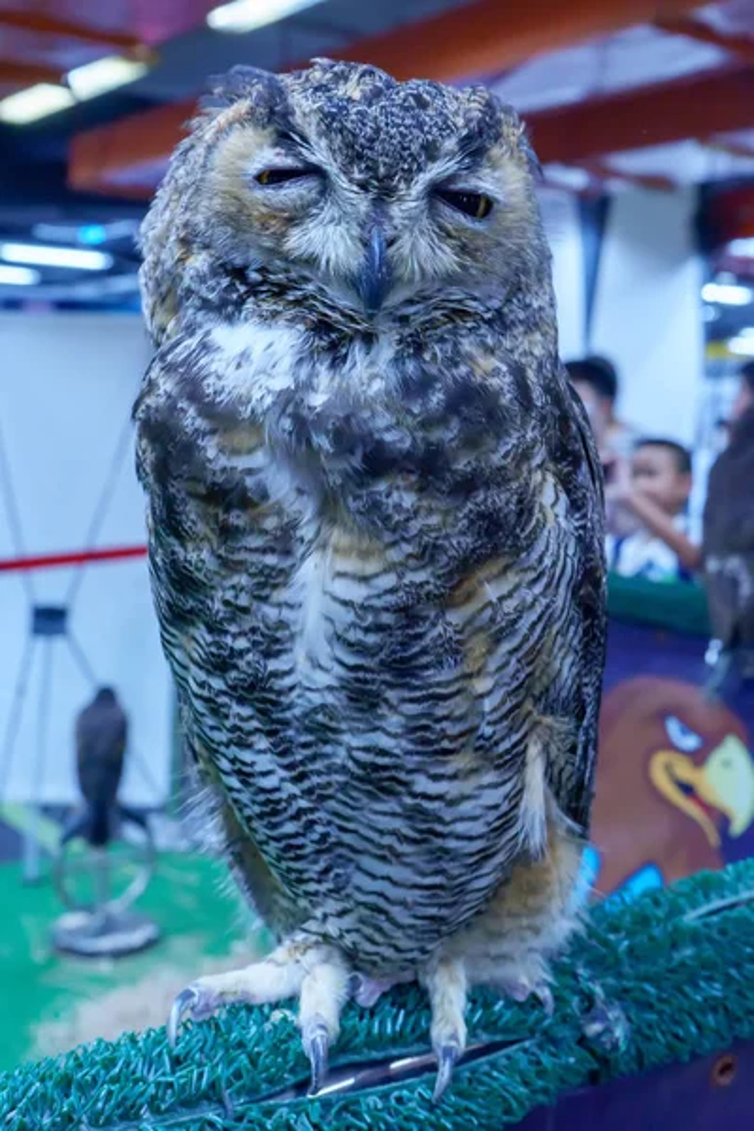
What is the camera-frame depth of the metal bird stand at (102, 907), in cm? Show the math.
Edges: (136, 814), (136, 952)
Physical size across the view: about 34.2 cm
Apparent size = 952 - 814 = 138 px
Focal length: about 1060 px
Distance from the camera = focal length * physical size / apparent size = 1060 * 34.2 / 138 = 262.7 cm
